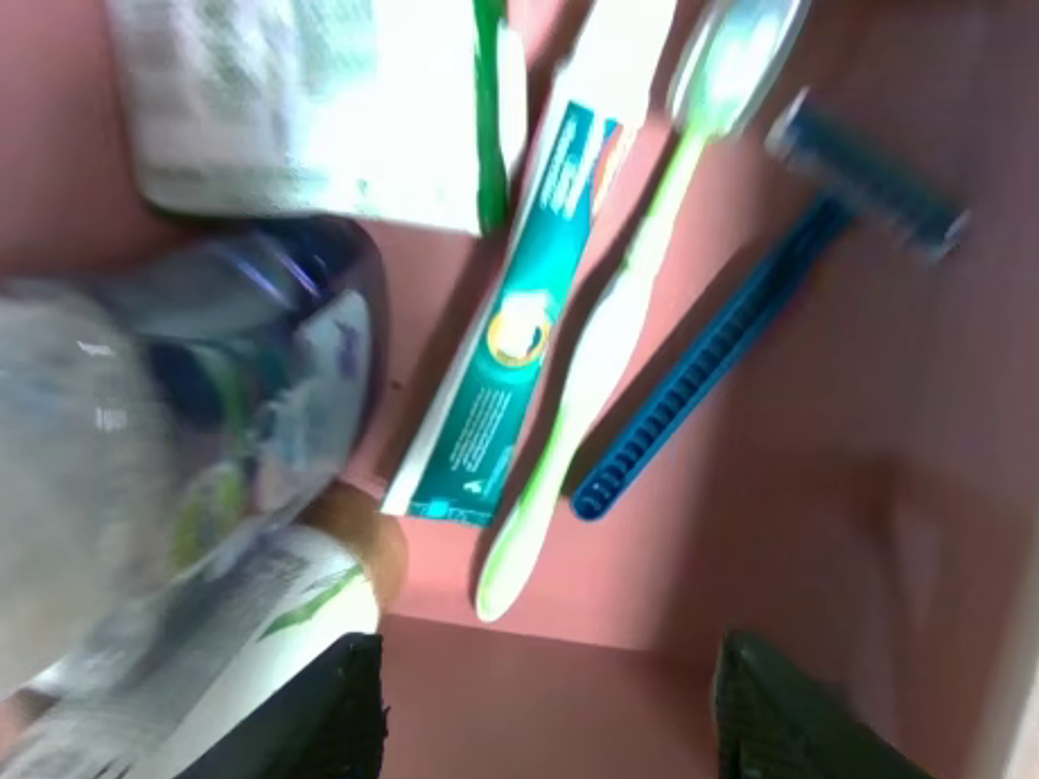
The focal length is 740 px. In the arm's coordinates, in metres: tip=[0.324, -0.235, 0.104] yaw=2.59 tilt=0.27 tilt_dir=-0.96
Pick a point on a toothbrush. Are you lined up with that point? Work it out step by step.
Toothbrush: at (744, 37)
Spot straight below the gripper: (632, 393)
Gap right in the image ≈ 0.021 m
Gap up in the image ≈ 0.086 m
Image right, in the arm's axes = (cos(yaw), sin(yaw)) = (cos(2.59), sin(2.59)) = (-0.852, 0.524)
Image up, in the arm's axes = (-sin(yaw), cos(yaw)) = (-0.524, -0.852)
Move = gap right × image right + gap up × image up = 0.021 × (-0.852, 0.524) + 0.086 × (-0.524, -0.852) = (-0.063, -0.062) m
Goal = tip + move = (0.324, -0.235) + (-0.063, -0.062) = (0.261, -0.297) m
Length of the move = √((-0.063)² + (-0.062)²) = 0.088 m
Lined up (within 0.02 m)? 0.088 ≥ 0.02, so no
